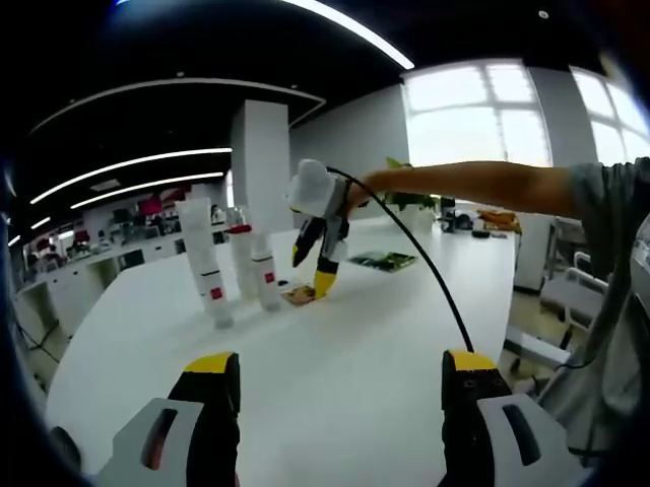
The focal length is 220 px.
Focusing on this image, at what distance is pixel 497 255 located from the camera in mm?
507

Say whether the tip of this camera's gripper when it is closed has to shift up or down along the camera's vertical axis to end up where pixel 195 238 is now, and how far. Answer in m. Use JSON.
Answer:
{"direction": "up", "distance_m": 0.078}

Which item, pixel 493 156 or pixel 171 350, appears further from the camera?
pixel 493 156

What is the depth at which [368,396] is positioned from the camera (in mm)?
155

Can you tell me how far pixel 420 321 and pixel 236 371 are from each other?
238mm

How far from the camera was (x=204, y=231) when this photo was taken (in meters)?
0.300

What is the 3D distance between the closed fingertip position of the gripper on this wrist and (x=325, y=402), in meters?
0.077

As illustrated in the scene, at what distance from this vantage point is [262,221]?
9.246ft

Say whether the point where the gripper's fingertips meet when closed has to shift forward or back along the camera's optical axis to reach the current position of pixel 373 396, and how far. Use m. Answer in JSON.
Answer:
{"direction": "forward", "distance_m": 0.030}

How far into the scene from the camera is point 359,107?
2.621 metres

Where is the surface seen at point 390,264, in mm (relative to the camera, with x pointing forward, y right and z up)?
(491, 128, -18)

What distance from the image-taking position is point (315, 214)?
295mm

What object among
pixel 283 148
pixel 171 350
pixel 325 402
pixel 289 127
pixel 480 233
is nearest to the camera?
pixel 325 402

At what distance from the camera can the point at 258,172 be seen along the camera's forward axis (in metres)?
2.648

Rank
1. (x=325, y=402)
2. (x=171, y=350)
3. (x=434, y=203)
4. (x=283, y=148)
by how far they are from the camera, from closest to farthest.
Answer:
(x=325, y=402) < (x=171, y=350) < (x=434, y=203) < (x=283, y=148)

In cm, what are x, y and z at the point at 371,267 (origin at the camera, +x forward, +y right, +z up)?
(49.5, 8.3, -2.5)

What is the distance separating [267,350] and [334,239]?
178 millimetres

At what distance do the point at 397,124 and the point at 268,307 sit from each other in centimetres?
283.3

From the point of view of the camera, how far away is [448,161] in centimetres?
206.8

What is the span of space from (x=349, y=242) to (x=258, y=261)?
50.8 cm

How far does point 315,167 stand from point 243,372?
0.851ft

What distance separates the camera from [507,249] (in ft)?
1.819

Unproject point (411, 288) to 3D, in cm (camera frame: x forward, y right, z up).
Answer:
(36.3, 13.5, -5.7)

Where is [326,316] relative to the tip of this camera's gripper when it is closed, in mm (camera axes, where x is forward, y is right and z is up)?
(173, -10, -34)

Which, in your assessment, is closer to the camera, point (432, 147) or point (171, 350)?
point (171, 350)

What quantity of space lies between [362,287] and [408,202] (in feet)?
2.486

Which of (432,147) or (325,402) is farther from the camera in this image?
(432,147)
